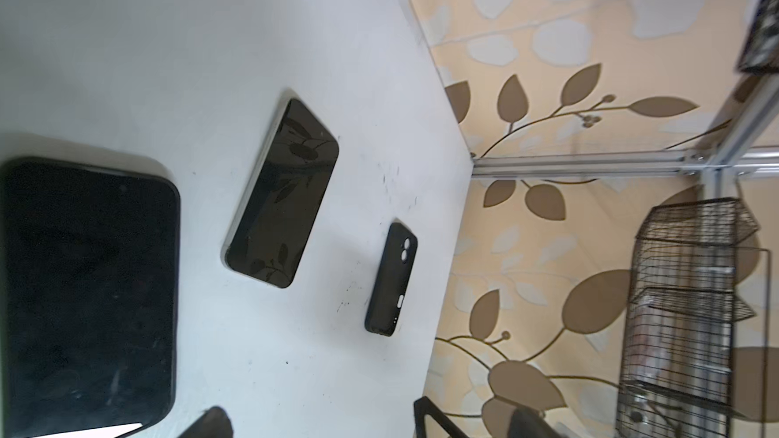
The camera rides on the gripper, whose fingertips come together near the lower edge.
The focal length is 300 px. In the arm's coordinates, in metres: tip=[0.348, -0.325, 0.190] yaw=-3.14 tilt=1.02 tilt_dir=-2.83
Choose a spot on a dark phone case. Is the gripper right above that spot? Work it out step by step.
Dark phone case: pixel (393, 272)
Spot straight below the gripper: (141, 316)
Gap right in the image ≈ 0.303 m
Gap up in the image ≈ -0.038 m (as if seen from straight overhead; perspective puts the point's pixel above the landing spot)
Image right, in the arm's axes = (cos(yaw), sin(yaw)) = (cos(-3.14), sin(-3.14)) = (-1.000, -0.002)
Image up, in the arm's axes = (-sin(yaw), cos(yaw)) = (0.002, -1.000)
Move = gap right * image right + gap up * image up = 0.303 * (-1.000, -0.002) + (-0.038) * (0.002, -1.000) = (-0.303, 0.037) m
Goal = tip + move = (0.348, -0.325) + (-0.303, 0.037) = (0.045, -0.288) m
Length of the move = sqrt((-0.303)^2 + 0.037^2) = 0.305 m
Lined up (within 0.02 m)? 0.305 >= 0.02, so no
